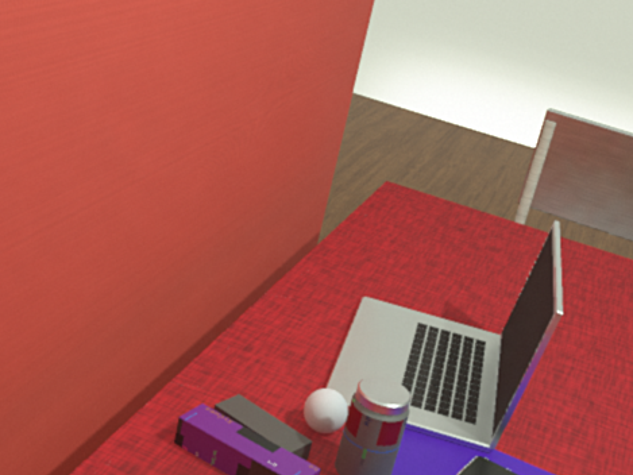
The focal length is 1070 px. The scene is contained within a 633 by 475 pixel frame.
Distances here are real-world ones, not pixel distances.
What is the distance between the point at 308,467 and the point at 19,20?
1.913ft

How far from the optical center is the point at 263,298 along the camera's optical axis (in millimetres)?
1690

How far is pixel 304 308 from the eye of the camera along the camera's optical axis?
169.0cm

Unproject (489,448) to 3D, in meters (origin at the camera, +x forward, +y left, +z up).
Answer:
(1.407, -0.228, -0.279)

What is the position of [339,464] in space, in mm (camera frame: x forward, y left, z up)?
(1282, -28, -274)

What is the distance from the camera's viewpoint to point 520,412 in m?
1.532

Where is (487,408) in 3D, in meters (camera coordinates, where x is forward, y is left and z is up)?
(1.497, -0.241, -0.240)

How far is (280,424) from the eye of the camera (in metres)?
1.319

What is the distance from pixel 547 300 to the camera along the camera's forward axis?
4.656 ft

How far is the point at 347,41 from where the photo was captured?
2.161m

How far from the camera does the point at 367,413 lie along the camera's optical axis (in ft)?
4.064

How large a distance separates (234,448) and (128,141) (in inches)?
16.13

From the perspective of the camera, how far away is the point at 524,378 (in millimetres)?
1362

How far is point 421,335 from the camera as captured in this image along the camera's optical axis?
1661mm
